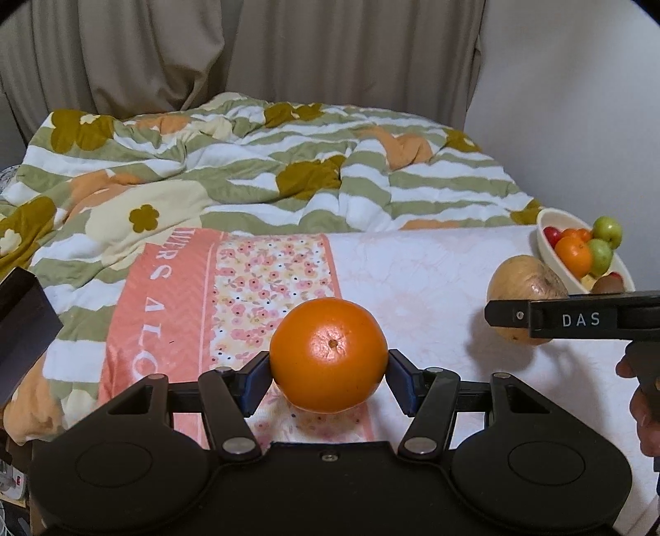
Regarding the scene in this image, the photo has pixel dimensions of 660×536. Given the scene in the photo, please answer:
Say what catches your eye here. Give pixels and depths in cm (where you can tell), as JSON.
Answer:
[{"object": "apple", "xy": [601, 257]}, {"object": "rumpled striped quilt", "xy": [289, 173], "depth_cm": 68.2}]

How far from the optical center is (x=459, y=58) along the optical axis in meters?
1.02

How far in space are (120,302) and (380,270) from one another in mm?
237

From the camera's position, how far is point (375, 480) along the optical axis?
0.169 ft

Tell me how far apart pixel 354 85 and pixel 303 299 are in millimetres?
1278

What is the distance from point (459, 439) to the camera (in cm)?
18.6

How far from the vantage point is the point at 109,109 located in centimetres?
84.5

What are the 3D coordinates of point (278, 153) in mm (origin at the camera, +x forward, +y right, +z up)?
(771, -140, 363)

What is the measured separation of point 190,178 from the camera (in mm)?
668

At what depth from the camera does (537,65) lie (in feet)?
2.30

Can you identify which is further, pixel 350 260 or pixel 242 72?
pixel 242 72

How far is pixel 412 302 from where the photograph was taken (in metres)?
0.27

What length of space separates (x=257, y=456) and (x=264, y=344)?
169 millimetres

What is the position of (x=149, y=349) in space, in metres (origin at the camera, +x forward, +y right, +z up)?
(0.199, -0.136, -0.046)

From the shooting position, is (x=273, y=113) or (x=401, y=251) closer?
(x=401, y=251)

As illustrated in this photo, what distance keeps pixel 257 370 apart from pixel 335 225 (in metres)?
0.45

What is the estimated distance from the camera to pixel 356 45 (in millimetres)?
976

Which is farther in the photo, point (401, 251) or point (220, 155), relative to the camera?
point (220, 155)
